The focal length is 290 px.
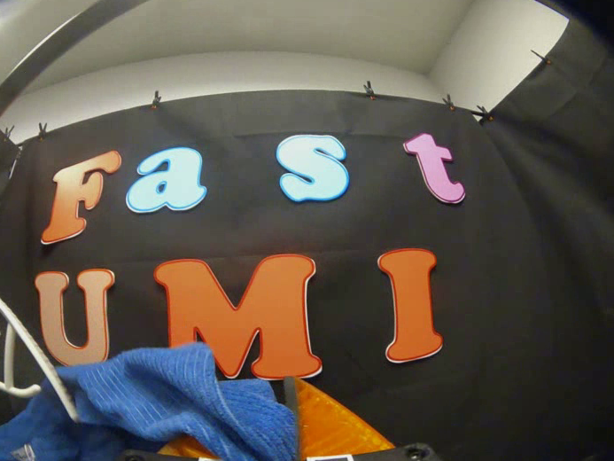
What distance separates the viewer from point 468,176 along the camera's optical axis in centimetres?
85.3

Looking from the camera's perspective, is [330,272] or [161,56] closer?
[330,272]

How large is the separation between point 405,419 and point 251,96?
48.82 inches

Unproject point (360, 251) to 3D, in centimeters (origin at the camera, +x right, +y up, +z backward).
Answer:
(13.0, -5.5, -67.9)

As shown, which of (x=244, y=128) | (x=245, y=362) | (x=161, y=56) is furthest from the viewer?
(x=161, y=56)

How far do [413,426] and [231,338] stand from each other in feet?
1.730

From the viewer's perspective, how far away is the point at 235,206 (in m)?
0.705

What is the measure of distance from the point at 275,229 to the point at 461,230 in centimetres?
53.4

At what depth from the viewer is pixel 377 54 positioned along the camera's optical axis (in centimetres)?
197.7

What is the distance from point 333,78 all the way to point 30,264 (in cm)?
210.5

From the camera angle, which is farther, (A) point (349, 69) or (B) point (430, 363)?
(A) point (349, 69)

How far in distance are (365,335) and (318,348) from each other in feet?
0.371

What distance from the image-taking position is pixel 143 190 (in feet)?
2.299

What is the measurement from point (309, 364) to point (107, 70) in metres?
2.409

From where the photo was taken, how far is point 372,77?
6.262 ft

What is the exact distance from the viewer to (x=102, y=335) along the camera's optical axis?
495mm

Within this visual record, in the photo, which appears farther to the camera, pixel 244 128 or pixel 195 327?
pixel 244 128

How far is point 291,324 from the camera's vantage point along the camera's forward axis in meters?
0.586

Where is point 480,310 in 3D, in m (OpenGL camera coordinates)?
(0.488, -0.231, -0.647)

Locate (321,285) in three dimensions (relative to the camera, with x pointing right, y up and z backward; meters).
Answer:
(0.034, -0.142, -0.632)

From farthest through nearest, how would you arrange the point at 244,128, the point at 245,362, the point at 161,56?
the point at 161,56 > the point at 244,128 > the point at 245,362

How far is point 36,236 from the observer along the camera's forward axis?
577 millimetres

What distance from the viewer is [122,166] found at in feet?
2.388
